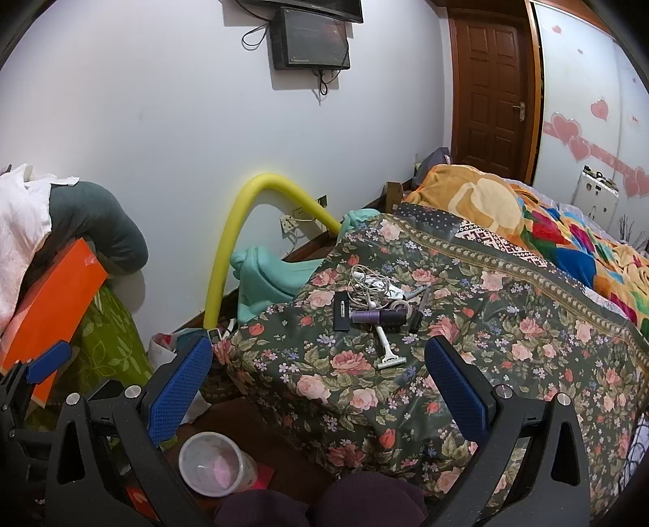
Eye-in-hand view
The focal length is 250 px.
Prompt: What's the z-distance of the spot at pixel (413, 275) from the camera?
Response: Approx. 49.6 centimeters.

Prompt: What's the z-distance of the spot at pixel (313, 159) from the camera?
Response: Approx. 113.2 centimeters.

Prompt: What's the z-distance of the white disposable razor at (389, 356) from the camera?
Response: Approx. 32.6 centimeters.

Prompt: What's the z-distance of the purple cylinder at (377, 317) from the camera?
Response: Approx. 37.9 centimeters.

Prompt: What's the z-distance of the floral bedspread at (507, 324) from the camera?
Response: Approx. 36.5 centimeters.

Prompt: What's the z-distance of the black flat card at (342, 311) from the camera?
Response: Approx. 40.8 centimeters.

